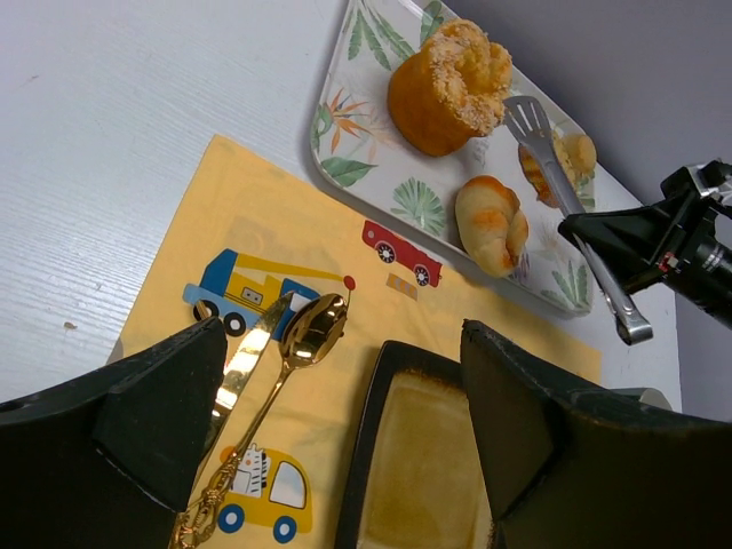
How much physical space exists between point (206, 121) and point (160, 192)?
2.86 inches

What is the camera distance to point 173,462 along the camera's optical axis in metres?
0.108

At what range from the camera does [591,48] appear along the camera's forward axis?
57.0 cm

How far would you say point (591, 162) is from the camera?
0.615 m

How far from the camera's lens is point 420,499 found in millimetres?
387

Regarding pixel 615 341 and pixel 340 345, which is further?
pixel 615 341

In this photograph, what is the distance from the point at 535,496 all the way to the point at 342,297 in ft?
0.919

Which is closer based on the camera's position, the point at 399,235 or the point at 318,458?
the point at 318,458

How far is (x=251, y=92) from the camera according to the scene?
380 millimetres

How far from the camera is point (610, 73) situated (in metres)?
0.595

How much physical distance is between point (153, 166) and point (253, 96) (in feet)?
0.363

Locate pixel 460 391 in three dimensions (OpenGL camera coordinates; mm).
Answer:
(97, -107, -425)

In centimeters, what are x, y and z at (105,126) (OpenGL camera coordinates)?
(-17.5, 10.6, -31.0)

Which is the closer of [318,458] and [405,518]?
[318,458]

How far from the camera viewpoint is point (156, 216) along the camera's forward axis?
0.317 metres

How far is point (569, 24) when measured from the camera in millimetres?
545

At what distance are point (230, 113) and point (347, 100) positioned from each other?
4.82 inches
